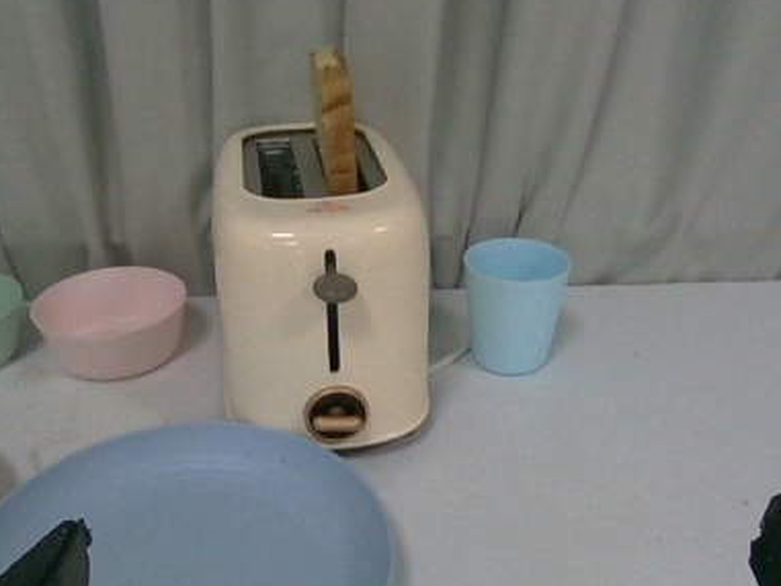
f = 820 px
Question: Sideways and up-down adjustment to point the claw at the blue plate seen at column 179, row 578 (millimetres)? Use signs: + is right and up.
Answer: [-86, -260]

Question: How far should the end effector advance along its axis to be level with the blue plate seen at column 179, row 578 (millimetres)?
Answer: 240

